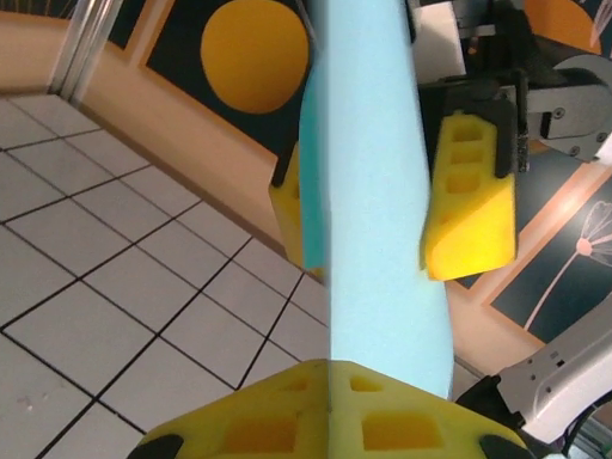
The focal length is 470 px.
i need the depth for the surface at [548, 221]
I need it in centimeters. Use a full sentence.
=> The surface at [548, 221] has a depth from the camera of 70.8 cm.
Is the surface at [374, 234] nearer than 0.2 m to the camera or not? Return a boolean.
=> True
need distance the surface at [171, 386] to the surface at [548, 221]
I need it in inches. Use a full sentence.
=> The surface at [171, 386] and the surface at [548, 221] sit about 22.8 in from each other.
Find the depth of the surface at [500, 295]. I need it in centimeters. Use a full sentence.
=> The surface at [500, 295] appears at a camera distance of 77.0 cm.
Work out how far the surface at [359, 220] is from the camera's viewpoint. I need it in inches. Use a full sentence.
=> In this image, the depth of the surface at [359, 220] is roughly 4.6 in.
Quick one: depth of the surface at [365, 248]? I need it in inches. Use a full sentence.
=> Along the camera's viewing axis, the surface at [365, 248] is 4.6 in out.
